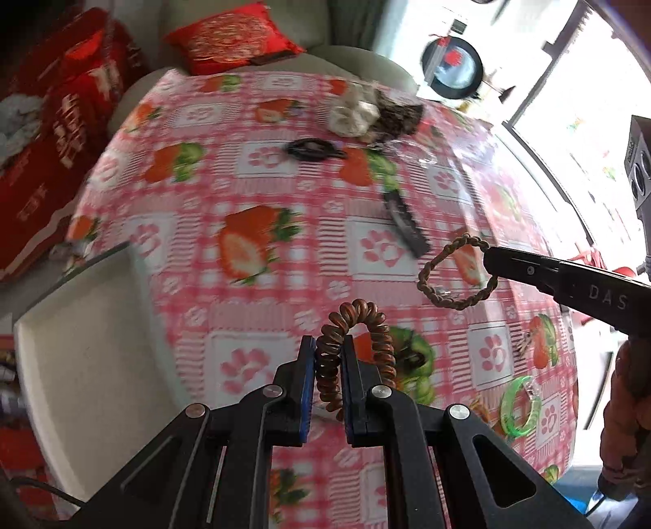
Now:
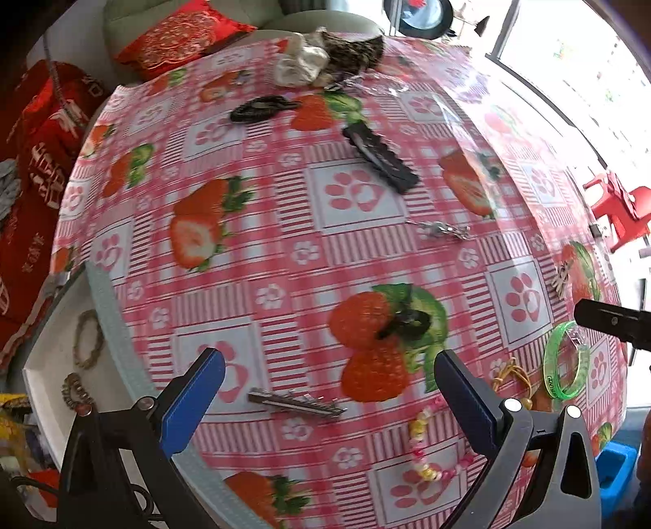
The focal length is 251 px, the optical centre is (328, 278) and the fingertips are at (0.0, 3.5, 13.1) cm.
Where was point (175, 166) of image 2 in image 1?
[226, 178]
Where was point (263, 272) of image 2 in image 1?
[302, 299]
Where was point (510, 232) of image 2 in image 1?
[492, 301]
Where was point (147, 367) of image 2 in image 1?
[176, 358]
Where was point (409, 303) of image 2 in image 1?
[410, 344]
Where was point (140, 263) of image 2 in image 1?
[181, 260]
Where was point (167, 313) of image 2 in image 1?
[206, 313]
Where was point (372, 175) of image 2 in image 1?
[397, 238]
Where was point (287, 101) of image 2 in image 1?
[337, 150]
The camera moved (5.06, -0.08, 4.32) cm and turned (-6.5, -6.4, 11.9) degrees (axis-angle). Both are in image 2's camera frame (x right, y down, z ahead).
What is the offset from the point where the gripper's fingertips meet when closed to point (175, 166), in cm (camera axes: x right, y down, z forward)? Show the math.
In image 1: (226, 178)
Lens distortion: too large to triangulate
Estimated depth ≈ 21.2 cm
Right of the camera ≈ -16.3 cm
Down from the camera ≈ -11.9 cm
Offset = (right, down, depth) − fingertips = (-16.3, -11.9, 21.2) − (0.0, 3.5, 13.1) = (-16.3, -15.4, 8.1) cm
Would the fingertips close on that exact spot? no
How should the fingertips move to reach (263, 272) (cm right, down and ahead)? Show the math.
In image 1: (302, 299)
Lens distortion: small
Without the rotation = (302, 299) rotated by (6.5, 6.4, -11.9) degrees = (332, 273)
Shift in x = 332 − 263 = 69 px
Pixels from centre = 332 − 328 = 4 px
Depth = (focal length × move right − pixels from centre × move ahead) / shift = (251 × 5.06 − 4 × 4.32) / 69 = (1270.06 − 17.28) / 69 = 1252.78 / 69 = 18.2 cm
Right of the camera = (x − centre x) × depth / focal length = (263 − 328) × 18.2 / 251 = -4.7 cm
Down from the camera = (y − centre y) × depth / focal length = (272 − 278) × 18.2 / 251 = -0.4 cm
Offset = (right, down, depth) − fingertips = (-4.7, -0.4, 18.2) − (0.0, 3.5, 13.1) = (-4.7, -3.9, 5.1) cm
Would the fingertips close on that exact spot? no
